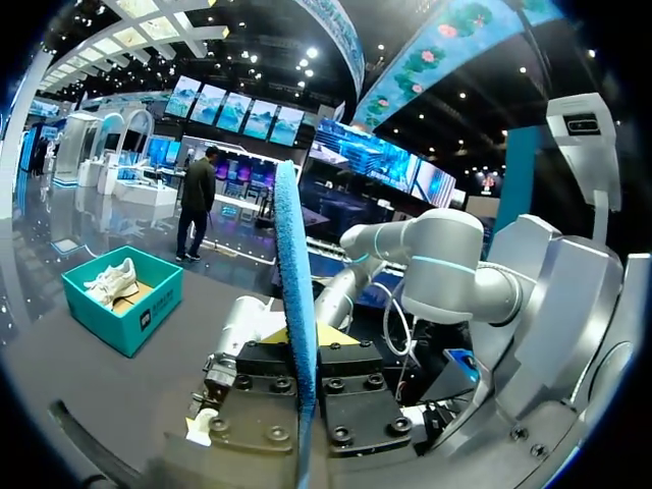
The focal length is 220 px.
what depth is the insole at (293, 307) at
I'd estimate 7.3 cm.
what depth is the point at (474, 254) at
I'd estimate 26.6 cm.
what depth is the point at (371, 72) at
I'd estimate 371.8 cm.
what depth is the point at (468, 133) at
I'd estimate 446.9 cm.
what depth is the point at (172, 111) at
I'd estimate 464.0 cm.
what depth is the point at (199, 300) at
I'd estimate 75.1 cm.
